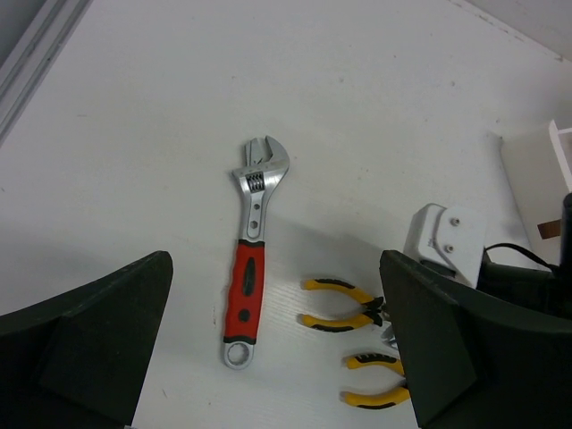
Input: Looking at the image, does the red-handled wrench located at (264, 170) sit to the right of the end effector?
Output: No.
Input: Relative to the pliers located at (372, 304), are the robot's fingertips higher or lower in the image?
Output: Higher.
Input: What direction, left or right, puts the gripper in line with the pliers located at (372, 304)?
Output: Right.
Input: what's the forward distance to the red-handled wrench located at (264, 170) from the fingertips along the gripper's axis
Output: Roughly 0.21 m.
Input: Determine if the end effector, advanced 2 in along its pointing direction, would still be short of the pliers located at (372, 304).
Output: Yes.
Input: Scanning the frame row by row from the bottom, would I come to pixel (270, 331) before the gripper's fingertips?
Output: Yes.
